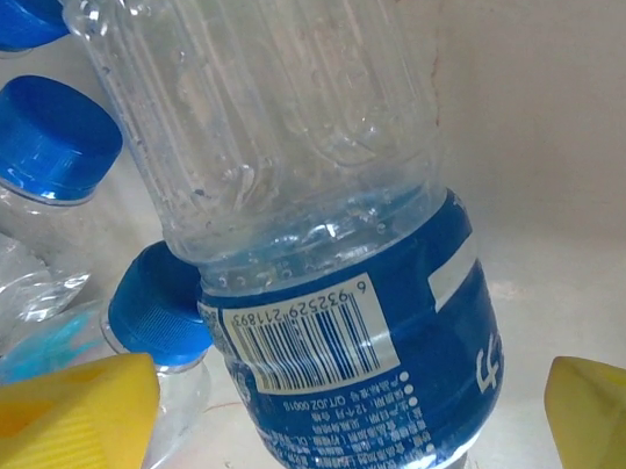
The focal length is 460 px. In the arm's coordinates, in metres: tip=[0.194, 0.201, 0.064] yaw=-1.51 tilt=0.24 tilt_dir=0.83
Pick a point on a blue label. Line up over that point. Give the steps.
Blue label: at (365, 368)
Going straight down, the gripper lands at: (352, 377)
Error right in the picture ~ 0.004 m
Error up in the picture ~ 0.011 m
Picture right, in the arm's axes = (cos(yaw), sin(yaw)) = (cos(-1.51), sin(-1.51)) = (0.061, -0.998)
Picture up, in the arm's axes = (-sin(yaw), cos(yaw)) = (0.998, 0.061)
Move = error right * picture right + error up * picture up = 0.004 * (0.061, -0.998) + 0.011 * (0.998, 0.061) = (0.011, -0.003) m
Goal = tip + move = (0.194, 0.201) + (0.011, -0.003) = (0.205, 0.198) m
Distance to move = sqrt(0.011**2 + (-0.003)**2) = 0.011 m
Lined up before moving (within 0.02 m)? 0.011 < 0.02, so yes
